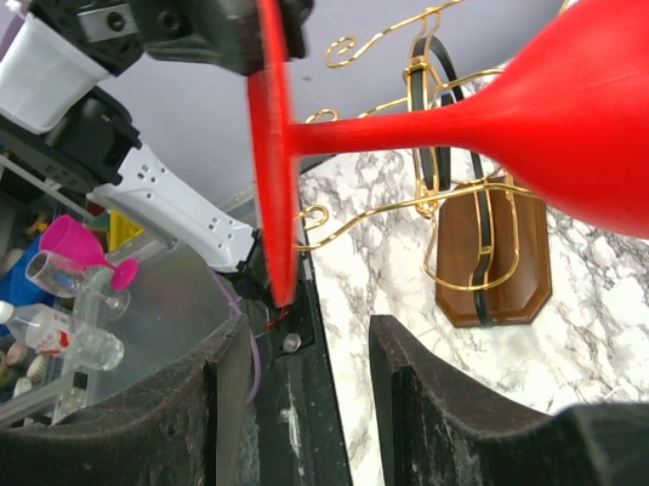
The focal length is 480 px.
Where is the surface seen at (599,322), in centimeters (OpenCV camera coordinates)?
(29.7, 8.6, 50.3)

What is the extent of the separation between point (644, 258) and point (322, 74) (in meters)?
0.537

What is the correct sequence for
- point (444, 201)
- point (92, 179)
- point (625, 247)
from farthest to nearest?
1. point (444, 201)
2. point (625, 247)
3. point (92, 179)

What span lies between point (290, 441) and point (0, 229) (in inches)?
110.39

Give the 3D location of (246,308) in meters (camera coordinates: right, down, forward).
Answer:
(-0.126, 0.107, 0.777)

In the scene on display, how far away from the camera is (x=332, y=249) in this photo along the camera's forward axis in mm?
756

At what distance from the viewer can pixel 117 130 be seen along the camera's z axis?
48.9cm

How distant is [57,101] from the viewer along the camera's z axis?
38.5 cm

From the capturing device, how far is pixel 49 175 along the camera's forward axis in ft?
1.580

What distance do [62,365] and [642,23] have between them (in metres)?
1.168

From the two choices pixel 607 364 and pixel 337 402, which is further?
pixel 337 402

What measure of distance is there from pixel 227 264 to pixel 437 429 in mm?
569

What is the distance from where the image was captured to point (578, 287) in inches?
21.05

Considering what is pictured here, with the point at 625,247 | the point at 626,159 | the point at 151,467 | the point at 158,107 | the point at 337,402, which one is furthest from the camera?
the point at 158,107

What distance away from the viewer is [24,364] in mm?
2171

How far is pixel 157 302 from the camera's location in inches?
36.00

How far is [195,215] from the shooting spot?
56.9 cm

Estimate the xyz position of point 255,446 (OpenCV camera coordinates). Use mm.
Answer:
(-94, 277, 638)

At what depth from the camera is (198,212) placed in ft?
1.870

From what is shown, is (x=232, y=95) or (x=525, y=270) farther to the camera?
(x=232, y=95)

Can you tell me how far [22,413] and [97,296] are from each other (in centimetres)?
27.3

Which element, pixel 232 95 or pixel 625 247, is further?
pixel 232 95

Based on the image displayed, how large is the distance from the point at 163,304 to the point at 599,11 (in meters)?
0.893
